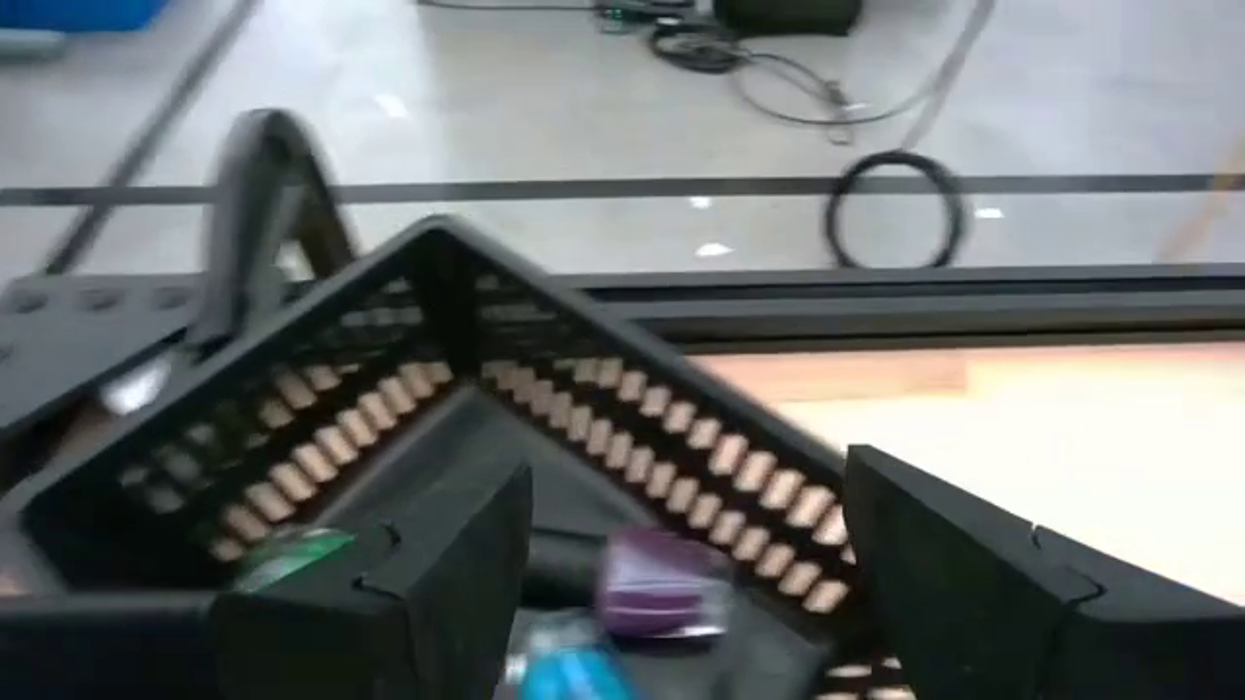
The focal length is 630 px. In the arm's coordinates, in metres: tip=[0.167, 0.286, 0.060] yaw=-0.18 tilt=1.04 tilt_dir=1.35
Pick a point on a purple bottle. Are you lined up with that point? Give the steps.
Purple bottle: pixel (662, 582)
Where the gripper would land if it went straight down: (657, 566)
Offset right in the picture ≈ 0.002 m
Offset up in the picture ≈ -0.004 m
Picture right, in the arm's axes = (cos(yaw), sin(yaw)) = (cos(-0.18), sin(-0.18)) = (0.984, -0.179)
Picture up, in the arm's axes = (-sin(yaw), cos(yaw)) = (0.179, 0.984)
Move = offset right · picture right + offset up · picture up = 0.002 · (0.984, -0.179) + (-0.004) · (0.179, 0.984) = (0.001, -0.004) m
New position = tip + move = (0.167, 0.286) + (0.001, -0.004) = (0.168, 0.282) m
Length of the move = √(0.001² + (-0.004)²) = 0.004 m
Lined up (within 0.02 m)? 0.004 < 0.02, so yes
